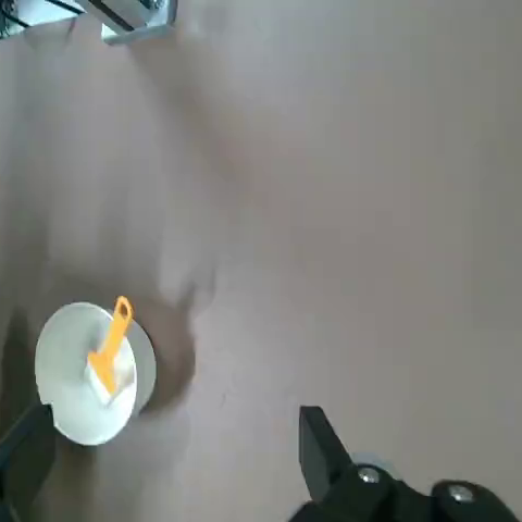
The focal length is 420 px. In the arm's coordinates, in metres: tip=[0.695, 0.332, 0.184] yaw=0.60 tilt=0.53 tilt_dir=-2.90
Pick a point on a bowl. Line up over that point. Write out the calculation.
Bowl: pixel (86, 382)
Spot straight below the gripper: (309, 348)
Error right in the picture ≈ -0.215 m
Error up in the picture ≈ -0.044 m
Picture right, in the arm's axes = (cos(yaw), sin(yaw)) = (cos(0.60), sin(0.60)) = (0.825, 0.565)
Picture up, in the arm's axes = (-sin(yaw), cos(yaw)) = (-0.565, 0.825)
Move = error right * picture right + error up * picture up = -0.215 * (0.825, 0.565) + (-0.044) * (-0.565, 0.825) = (-0.153, -0.158) m
Target = tip + move = (0.695, 0.332) + (-0.153, -0.158) = (0.542, 0.174) m
Distance to move = sqrt((-0.153)^2 + (-0.158)^2) = 0.220 m
Already lined up (within 0.02 m)? 0.220 >= 0.02, so no
